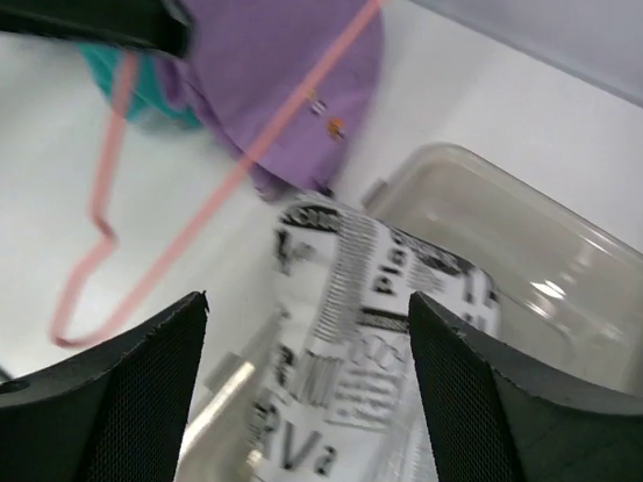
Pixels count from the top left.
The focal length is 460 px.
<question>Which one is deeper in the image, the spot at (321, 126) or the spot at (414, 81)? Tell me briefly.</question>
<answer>the spot at (414, 81)</answer>
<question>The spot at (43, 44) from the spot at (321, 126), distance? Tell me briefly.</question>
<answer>0.438 metres</answer>
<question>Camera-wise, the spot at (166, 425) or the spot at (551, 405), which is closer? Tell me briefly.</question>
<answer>The spot at (551, 405).</answer>
